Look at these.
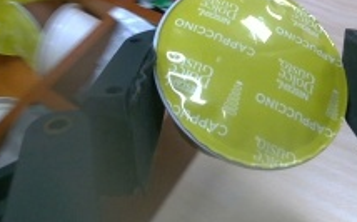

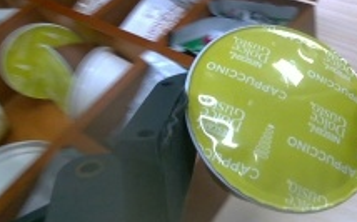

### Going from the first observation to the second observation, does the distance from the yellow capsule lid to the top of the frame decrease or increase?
increase

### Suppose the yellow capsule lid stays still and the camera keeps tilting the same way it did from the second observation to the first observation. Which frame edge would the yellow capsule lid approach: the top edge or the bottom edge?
the top edge

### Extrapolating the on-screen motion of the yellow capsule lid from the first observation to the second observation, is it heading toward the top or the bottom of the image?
the bottom

